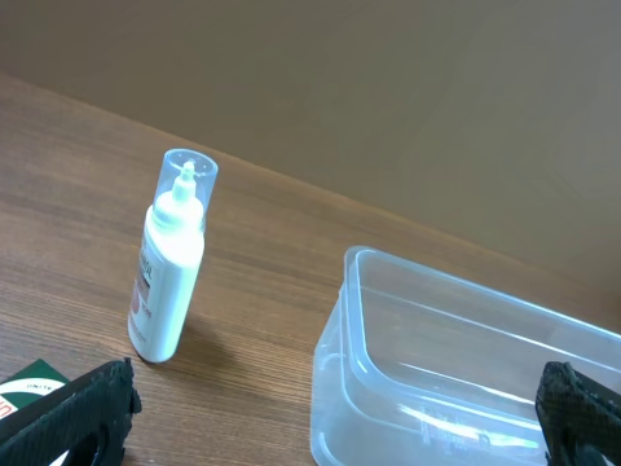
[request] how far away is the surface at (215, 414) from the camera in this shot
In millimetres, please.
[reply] 272 mm or so.
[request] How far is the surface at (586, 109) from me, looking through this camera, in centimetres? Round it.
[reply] 55 cm.
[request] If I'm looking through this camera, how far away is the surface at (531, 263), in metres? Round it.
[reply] That's 0.68 m.
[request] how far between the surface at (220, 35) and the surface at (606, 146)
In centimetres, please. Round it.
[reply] Approximately 55 cm.
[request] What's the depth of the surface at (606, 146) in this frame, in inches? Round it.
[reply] Estimated at 23 in.
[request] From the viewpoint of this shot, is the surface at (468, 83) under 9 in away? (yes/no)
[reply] No
